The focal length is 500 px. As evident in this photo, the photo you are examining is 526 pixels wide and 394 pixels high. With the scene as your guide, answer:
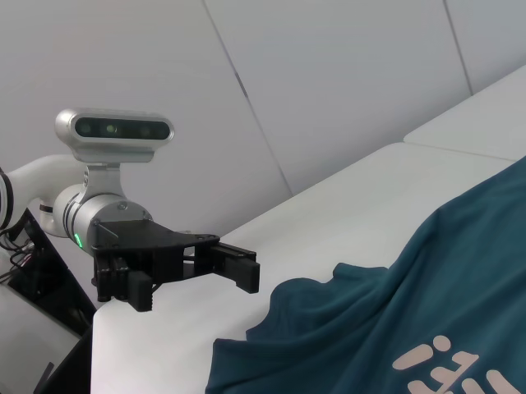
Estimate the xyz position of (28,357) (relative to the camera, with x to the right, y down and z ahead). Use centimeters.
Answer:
(-85.2, 56.6, 179.7)

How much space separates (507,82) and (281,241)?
1.718ft

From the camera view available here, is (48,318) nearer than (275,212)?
No

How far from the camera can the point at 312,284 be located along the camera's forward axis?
57.9 cm

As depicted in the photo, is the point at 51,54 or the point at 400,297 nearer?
the point at 400,297

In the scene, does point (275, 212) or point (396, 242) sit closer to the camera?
point (396, 242)

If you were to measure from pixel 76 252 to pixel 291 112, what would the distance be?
0.441 m

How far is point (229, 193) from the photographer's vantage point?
91.1 centimetres

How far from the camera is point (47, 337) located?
1.802m

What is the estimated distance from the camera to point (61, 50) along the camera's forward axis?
76.9cm

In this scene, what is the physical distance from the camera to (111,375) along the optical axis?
2.005 feet

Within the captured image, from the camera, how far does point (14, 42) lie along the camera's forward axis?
745 millimetres

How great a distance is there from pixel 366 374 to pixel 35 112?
63.9 cm

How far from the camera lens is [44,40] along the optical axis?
0.758m

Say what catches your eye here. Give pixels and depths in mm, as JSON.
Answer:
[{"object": "shirt", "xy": [395, 328], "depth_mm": 443}]

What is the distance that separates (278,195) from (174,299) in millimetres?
304

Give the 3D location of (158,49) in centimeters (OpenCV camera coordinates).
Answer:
(-17.7, -24.5, 81.3)

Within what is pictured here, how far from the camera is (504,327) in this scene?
0.395 metres
